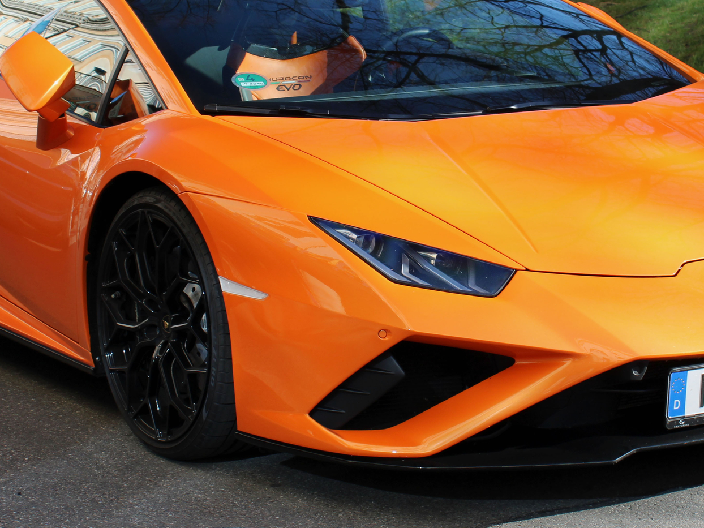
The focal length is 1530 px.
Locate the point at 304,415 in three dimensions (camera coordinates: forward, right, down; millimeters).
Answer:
(3508, -109, 346)

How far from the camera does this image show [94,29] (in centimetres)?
447

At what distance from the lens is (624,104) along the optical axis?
4.27m

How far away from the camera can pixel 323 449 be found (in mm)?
3482

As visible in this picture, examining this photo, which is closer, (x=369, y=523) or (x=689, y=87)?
(x=369, y=523)

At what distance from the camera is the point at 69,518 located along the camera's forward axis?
3614mm

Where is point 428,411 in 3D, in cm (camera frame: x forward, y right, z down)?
(343, 17, 33)

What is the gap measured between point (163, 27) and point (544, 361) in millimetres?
1614

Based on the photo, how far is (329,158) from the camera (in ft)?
12.1

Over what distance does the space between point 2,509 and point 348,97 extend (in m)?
1.40

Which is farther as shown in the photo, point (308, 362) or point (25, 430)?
point (25, 430)

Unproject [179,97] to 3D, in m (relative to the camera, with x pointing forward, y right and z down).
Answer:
(4.05, -0.46, -0.44)

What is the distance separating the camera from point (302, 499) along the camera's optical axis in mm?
3709

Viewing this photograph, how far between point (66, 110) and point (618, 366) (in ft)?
5.88

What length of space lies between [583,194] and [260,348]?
0.85m

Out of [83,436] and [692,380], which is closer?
[692,380]

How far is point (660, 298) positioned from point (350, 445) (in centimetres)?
77

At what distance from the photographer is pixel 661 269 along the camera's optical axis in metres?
3.50

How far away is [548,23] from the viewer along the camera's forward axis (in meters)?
4.77

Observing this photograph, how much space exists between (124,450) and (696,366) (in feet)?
5.11

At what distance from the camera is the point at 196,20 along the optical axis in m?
4.34
